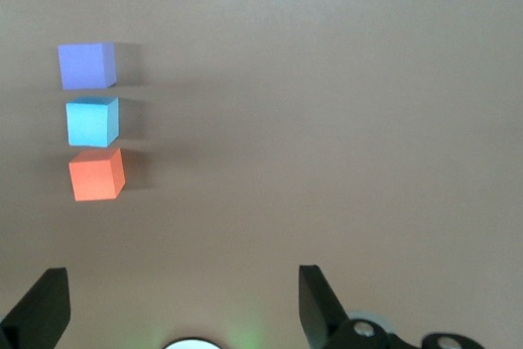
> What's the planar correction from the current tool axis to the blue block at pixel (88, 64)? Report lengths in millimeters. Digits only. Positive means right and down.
[-148, -106]
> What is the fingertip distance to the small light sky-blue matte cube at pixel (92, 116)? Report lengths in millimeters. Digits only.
418
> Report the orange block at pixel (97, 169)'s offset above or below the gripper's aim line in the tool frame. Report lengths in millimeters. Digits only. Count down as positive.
44
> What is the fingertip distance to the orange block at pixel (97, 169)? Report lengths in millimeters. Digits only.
429
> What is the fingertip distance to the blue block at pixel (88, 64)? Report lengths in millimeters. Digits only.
414
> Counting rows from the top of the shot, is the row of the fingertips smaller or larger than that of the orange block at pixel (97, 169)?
larger
